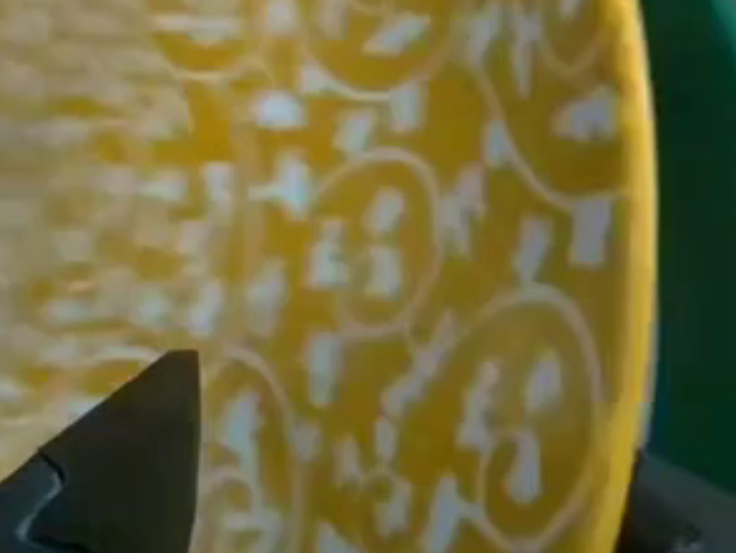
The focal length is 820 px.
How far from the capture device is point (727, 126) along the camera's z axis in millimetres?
152

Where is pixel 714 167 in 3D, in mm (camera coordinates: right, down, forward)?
(61, -20, 153)

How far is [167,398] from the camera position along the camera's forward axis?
0.087 m

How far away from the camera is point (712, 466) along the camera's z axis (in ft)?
0.496

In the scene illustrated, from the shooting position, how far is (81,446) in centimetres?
7.3

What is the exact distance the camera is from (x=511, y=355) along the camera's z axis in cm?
8.2

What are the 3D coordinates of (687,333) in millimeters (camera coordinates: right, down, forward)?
(56, 10, 155)

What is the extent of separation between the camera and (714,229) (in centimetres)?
15.4

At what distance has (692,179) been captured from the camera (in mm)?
155

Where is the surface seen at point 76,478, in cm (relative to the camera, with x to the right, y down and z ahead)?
(-2.5, 1.7, 6.7)

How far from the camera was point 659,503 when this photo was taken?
7.0cm

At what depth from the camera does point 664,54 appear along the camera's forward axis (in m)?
0.154
